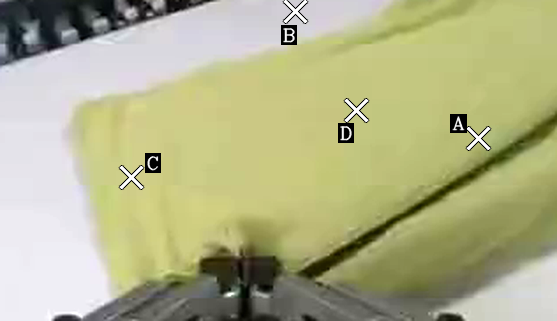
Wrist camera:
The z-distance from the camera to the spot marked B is 21.4 inches.
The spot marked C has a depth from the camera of 13.6 inches.
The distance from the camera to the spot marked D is 14.5 inches.
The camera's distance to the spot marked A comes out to 12.5 inches.
